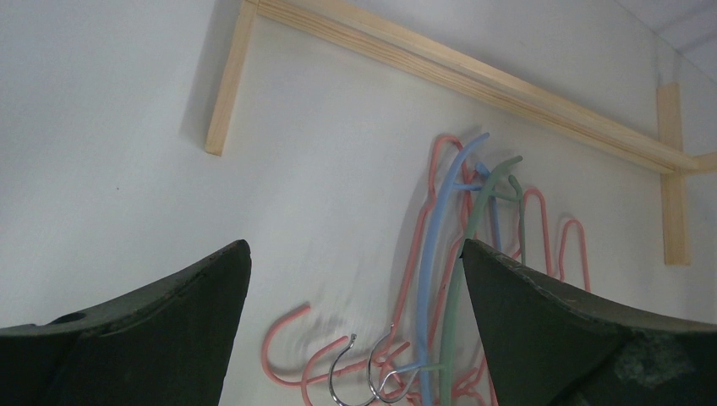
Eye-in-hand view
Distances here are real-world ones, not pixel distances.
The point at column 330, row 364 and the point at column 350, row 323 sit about 4cm from each other.
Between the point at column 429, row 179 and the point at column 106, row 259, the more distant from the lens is the point at column 429, row 179.
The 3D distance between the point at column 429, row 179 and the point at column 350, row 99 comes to 11cm.
